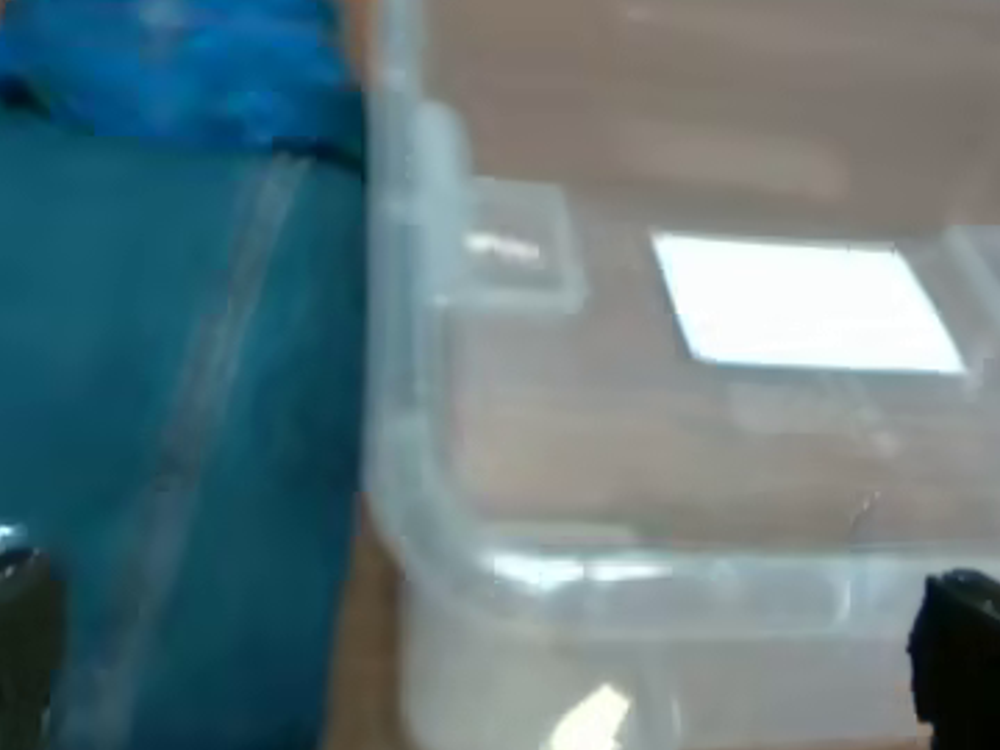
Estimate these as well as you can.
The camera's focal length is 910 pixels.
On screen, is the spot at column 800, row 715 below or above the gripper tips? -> below
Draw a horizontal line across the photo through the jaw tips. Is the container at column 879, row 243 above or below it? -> above
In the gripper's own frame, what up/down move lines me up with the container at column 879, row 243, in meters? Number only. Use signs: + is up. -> -0.102
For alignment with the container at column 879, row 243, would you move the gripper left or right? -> right
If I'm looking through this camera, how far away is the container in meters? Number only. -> 0.436
